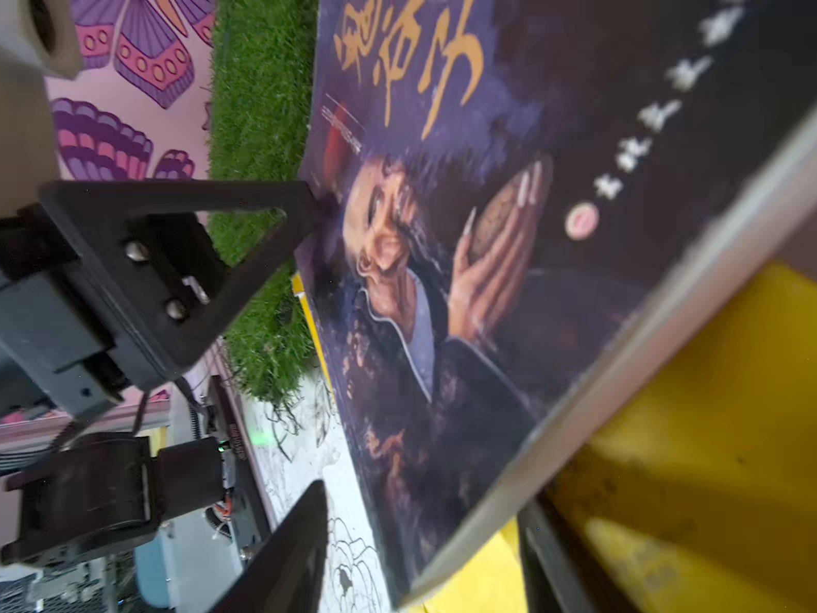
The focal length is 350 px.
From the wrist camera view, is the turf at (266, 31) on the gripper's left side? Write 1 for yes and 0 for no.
1
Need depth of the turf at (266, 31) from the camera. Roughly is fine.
10 in or so.
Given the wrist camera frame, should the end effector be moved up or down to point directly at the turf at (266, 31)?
Up, in the image.
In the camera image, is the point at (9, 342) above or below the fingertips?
The point at (9, 342) appears above the fingertips in the camera image.
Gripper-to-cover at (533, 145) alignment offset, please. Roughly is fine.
1 in right and 3 in up, then it's aligned.
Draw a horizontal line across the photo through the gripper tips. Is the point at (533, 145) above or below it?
The point at (533, 145) appears above the gripper tips in the photo.
